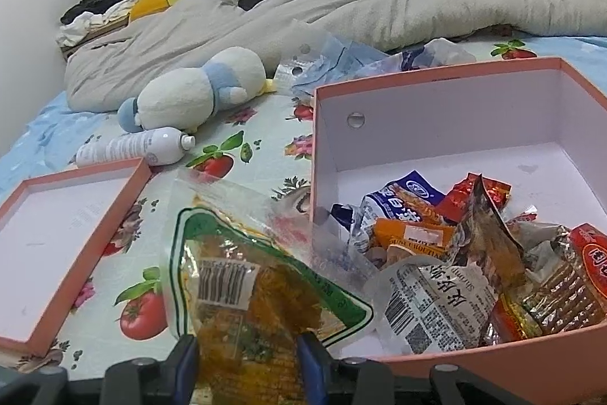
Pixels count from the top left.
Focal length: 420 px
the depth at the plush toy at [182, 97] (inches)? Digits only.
24.9
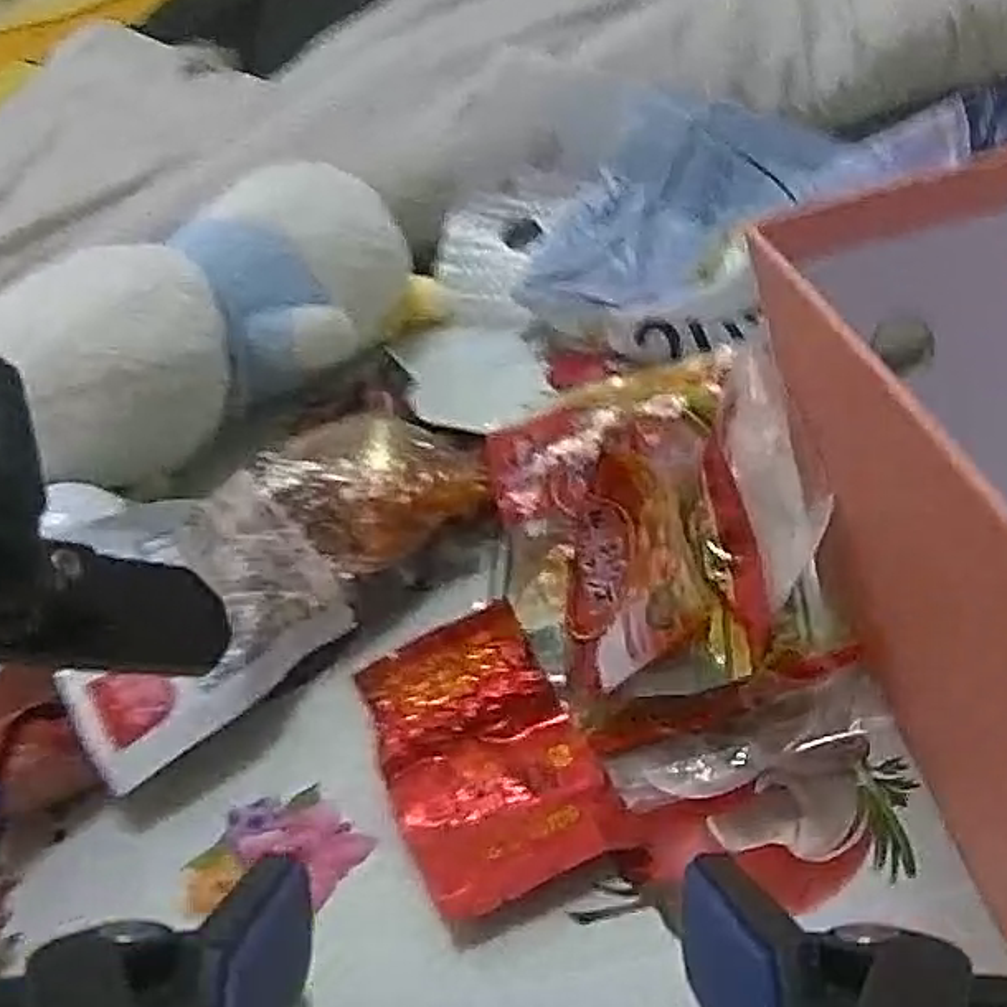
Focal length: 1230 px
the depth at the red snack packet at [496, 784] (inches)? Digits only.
13.1
